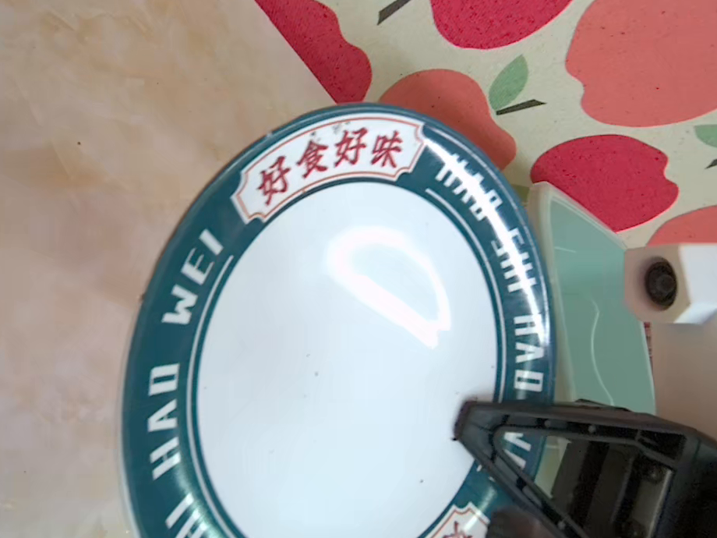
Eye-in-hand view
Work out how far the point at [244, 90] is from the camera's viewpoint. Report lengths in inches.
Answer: I'd estimate 17.5 inches.
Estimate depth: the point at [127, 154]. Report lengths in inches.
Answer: 13.1 inches or so.
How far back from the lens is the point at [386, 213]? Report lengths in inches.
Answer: It's about 7.8 inches away.
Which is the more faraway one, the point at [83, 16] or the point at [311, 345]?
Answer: The point at [83, 16] sits farther back.
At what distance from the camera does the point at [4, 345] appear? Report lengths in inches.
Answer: Roughly 9.8 inches.
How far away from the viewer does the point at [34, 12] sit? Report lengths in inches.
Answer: Roughly 11.1 inches from the viewpoint.
